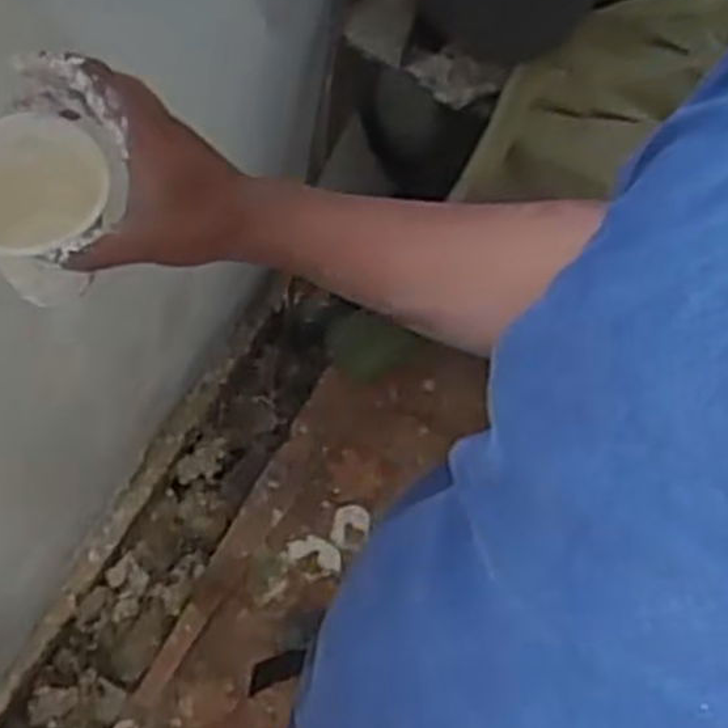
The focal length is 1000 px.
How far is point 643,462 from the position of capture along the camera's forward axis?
0.262 m

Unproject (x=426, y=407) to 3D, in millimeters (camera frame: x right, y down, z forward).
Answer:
(98, 70, 1648)

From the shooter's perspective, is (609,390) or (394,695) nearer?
(609,390)

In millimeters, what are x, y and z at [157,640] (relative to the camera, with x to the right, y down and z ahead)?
(-322, 431, 1548)

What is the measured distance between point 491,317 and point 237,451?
4.033 feet

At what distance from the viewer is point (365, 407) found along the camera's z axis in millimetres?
1635

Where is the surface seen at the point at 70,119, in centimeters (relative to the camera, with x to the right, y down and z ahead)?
(-16.4, -13.7, 54.3)

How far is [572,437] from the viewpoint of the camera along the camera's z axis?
0.294 m

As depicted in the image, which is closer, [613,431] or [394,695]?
[613,431]

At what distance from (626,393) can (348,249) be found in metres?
0.284

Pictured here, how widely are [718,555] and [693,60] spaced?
3.706 feet

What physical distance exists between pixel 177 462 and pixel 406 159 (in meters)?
0.631

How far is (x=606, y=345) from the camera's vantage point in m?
0.294

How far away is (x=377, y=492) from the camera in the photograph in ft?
5.189

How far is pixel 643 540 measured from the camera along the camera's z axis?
25.3 centimetres

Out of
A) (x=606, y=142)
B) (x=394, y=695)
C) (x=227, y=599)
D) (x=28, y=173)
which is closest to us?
(x=394, y=695)

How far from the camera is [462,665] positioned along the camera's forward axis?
0.315m

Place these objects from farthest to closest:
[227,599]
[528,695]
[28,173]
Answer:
[227,599] > [28,173] > [528,695]

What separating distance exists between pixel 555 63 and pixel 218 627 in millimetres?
906

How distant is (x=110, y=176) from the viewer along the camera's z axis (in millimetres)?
529

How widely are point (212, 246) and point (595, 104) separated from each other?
83.6 centimetres

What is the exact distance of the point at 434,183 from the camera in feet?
5.497

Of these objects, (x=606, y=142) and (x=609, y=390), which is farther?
(x=606, y=142)
